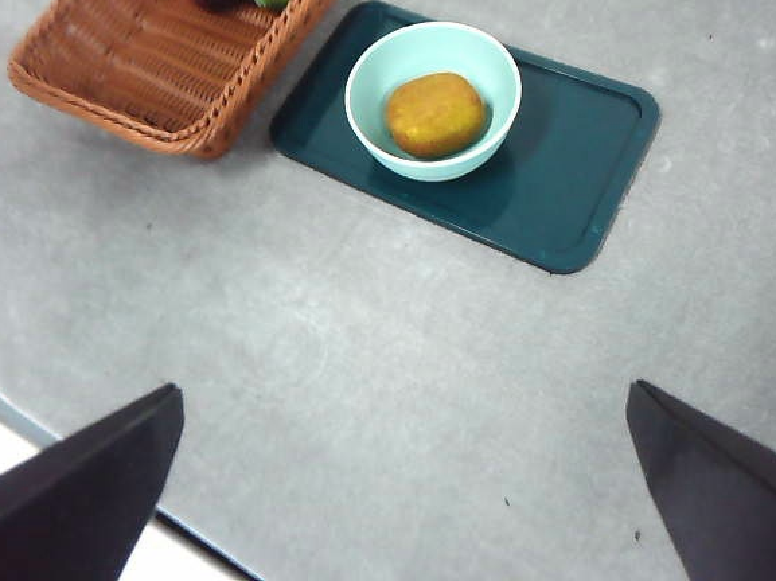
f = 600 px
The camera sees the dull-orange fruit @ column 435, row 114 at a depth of 16.4 in.
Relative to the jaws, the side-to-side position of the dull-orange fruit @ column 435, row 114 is 0.8 in right.
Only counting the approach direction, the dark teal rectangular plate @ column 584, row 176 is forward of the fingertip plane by 12.8 in.
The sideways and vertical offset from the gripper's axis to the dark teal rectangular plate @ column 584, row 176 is 5.1 in right and 1.3 in down.
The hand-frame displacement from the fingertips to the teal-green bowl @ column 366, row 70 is 1.1 in left, 1.5 in up and 13.8 in forward.
